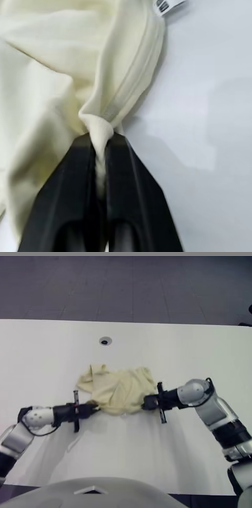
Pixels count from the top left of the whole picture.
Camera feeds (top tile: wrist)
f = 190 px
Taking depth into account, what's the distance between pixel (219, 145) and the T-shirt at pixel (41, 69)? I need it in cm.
10.6

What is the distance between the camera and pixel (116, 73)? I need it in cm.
9.5

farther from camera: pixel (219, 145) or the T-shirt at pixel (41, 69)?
T-shirt at pixel (41, 69)

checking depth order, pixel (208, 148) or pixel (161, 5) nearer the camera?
pixel (208, 148)

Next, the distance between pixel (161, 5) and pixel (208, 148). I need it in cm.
8.6

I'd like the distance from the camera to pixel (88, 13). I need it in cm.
11.7

